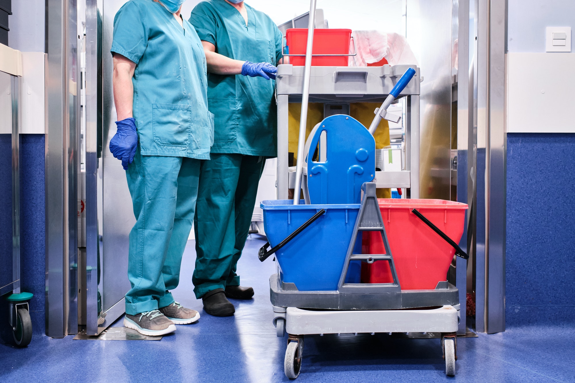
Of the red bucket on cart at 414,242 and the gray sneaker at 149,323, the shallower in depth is the red bucket on cart.
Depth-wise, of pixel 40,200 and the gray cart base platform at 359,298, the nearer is the gray cart base platform at 359,298.
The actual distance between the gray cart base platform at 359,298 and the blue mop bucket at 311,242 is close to 22 cm.
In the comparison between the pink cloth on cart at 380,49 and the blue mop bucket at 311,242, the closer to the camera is the blue mop bucket.
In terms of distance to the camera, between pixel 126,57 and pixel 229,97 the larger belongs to pixel 229,97.
